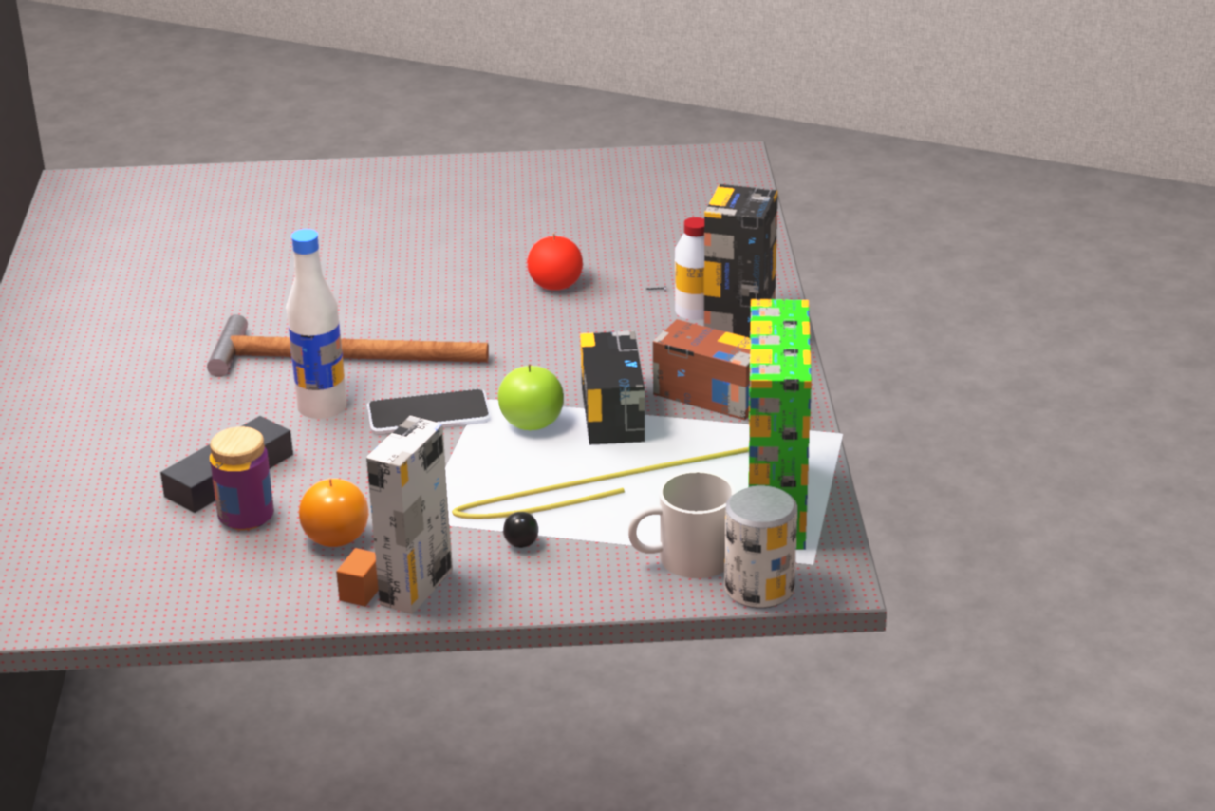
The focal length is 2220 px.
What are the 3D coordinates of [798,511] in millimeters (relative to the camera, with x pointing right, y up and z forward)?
(205, -113, 2377)

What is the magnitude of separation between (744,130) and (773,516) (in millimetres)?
2613

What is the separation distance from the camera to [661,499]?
2.344 m

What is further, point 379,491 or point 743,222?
point 743,222

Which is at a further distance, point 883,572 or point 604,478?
point 883,572

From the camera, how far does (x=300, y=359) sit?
2.612m

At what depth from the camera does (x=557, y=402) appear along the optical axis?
258.9cm

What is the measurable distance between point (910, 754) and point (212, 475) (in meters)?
1.131

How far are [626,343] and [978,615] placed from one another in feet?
3.127

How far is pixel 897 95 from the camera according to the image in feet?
15.392

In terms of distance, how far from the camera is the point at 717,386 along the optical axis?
2.624 metres

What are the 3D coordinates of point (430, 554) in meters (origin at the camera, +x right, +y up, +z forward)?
(-0.186, -0.156, 2.327)

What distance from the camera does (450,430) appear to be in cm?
262.2

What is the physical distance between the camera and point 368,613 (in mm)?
2323

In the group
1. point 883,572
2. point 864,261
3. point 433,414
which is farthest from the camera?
point 864,261

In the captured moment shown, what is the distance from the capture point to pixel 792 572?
91.01 inches

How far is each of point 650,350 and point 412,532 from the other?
0.588 meters
